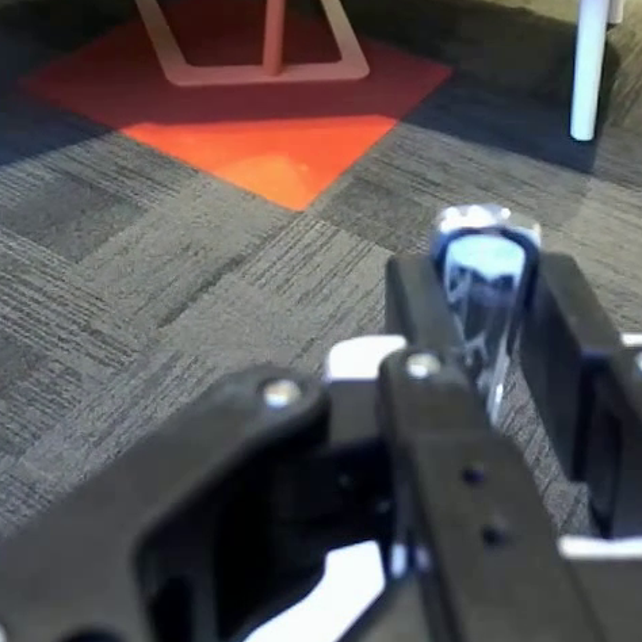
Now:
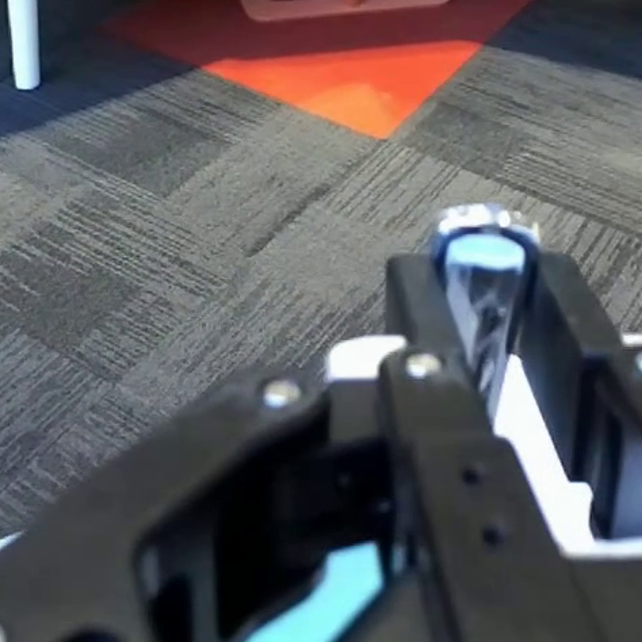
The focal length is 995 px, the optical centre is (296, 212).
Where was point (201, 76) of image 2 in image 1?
[118, 139]
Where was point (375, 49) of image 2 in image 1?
[294, 120]
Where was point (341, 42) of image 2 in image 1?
[260, 111]
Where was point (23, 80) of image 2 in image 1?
out of view
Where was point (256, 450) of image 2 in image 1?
on the gripper
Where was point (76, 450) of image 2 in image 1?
out of view
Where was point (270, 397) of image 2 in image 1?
on the gripper
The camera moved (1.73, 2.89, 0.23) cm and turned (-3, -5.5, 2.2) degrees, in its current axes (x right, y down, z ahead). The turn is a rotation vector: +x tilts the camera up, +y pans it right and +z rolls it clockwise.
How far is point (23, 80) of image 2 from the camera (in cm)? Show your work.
Same point in image 1: out of view, so can't triangulate
Depth by eye ≈ 173.0 cm
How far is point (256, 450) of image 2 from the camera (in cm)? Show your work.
Same point in image 1: it moves with the camera, so can't triangulate
Depth by eye ≈ 11.0 cm
